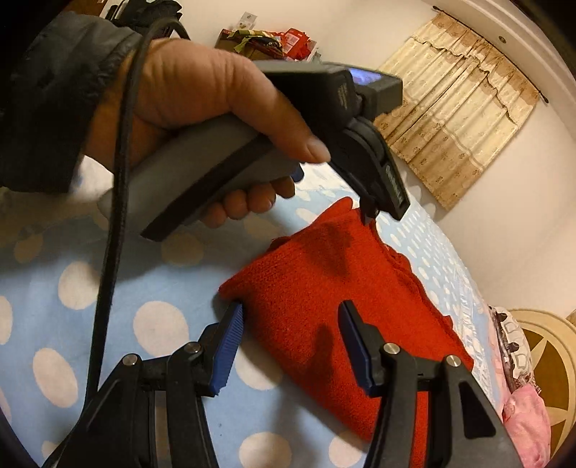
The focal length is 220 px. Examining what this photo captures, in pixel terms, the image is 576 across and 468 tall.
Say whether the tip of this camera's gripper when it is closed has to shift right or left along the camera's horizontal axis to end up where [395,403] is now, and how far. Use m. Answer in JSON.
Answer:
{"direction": "right", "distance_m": 0.029}

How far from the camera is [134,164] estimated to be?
0.08 meters

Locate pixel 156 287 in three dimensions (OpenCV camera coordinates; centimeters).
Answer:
(-7.4, 2.2, 10.5)

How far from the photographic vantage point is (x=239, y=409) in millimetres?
86

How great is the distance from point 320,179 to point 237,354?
0.31m

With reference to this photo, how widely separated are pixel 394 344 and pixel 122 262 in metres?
0.14

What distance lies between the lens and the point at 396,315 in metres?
0.20

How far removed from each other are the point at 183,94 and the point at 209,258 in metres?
0.10

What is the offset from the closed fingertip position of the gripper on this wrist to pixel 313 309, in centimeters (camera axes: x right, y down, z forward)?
(1.3, 0.2, 0.5)

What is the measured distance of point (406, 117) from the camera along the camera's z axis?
160.3cm

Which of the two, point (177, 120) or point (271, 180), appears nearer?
point (177, 120)

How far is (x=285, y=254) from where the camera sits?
5.57 inches

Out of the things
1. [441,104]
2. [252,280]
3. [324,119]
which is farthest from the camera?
[441,104]

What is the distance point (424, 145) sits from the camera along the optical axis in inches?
62.67

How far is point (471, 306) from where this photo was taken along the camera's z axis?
1.726ft

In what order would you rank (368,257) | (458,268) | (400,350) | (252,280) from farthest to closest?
(458,268), (368,257), (252,280), (400,350)

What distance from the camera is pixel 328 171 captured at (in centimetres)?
40.3

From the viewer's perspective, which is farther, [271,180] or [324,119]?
[271,180]

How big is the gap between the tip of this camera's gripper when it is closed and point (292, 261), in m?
0.03

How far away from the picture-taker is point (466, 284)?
2.156ft

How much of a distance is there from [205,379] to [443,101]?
2387 millimetres

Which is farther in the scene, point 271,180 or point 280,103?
point 271,180

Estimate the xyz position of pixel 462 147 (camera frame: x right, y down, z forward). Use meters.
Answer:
(1.564, -0.917, 1.392)

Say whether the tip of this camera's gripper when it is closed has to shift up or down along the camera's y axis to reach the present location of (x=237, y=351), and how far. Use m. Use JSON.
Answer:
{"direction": "down", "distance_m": 0.019}

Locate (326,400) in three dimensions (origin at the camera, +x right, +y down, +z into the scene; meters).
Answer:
(0.021, 0.090, 0.107)

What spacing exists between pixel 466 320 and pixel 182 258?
2.028 feet
